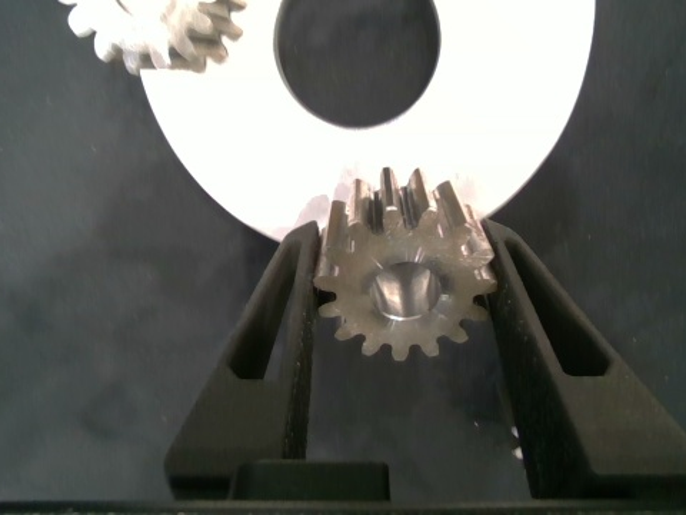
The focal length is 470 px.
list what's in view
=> two metal gears, a white disc with a hole, black gripper fingers, dark surface
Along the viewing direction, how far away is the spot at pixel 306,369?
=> 3.4 inches
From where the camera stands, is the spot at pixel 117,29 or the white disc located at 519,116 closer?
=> The spot at pixel 117,29
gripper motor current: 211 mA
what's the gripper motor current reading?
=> The gripper motor current reads 211 mA.
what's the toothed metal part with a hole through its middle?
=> a gear
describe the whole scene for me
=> A black two-fingered gripper has a metal gear between its fingers, above a dark surface. Beyond it is a bright white disc with a round hole, and another gear is partly cut off at the top left.
